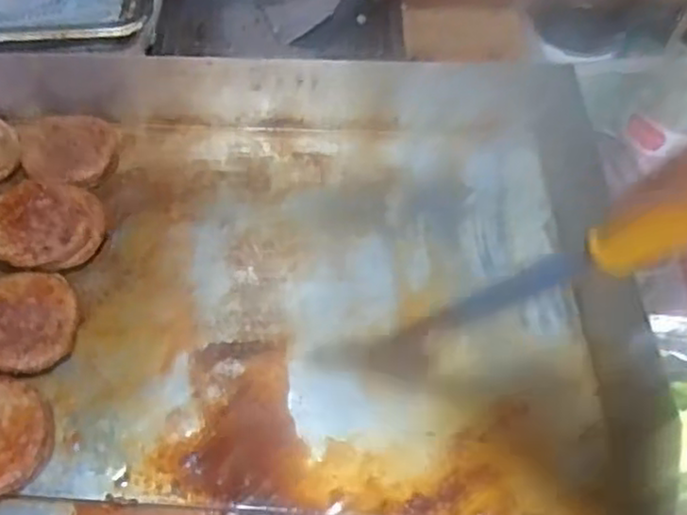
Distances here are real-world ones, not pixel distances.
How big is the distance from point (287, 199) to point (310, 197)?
0.89 inches

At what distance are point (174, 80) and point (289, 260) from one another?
22.0 centimetres

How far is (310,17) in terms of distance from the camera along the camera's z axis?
2.605ft

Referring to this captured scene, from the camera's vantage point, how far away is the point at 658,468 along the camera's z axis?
501mm

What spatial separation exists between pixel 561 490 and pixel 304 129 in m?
0.410

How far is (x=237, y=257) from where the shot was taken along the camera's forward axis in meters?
0.624

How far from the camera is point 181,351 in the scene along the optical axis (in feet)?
1.845

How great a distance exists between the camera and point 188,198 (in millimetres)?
661

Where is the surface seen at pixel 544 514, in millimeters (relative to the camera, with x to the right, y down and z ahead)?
(141, 190, 530)

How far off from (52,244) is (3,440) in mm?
179

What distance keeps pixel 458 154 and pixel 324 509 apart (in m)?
0.393

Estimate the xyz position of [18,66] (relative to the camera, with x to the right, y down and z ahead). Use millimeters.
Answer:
(-327, -193, 671)

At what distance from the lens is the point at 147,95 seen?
697 mm

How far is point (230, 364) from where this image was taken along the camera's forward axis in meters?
0.560

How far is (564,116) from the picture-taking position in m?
0.756

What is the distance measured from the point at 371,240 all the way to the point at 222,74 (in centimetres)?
21.1

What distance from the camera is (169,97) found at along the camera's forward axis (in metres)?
0.700

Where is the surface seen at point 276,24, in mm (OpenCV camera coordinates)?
(-81, -248, 794)
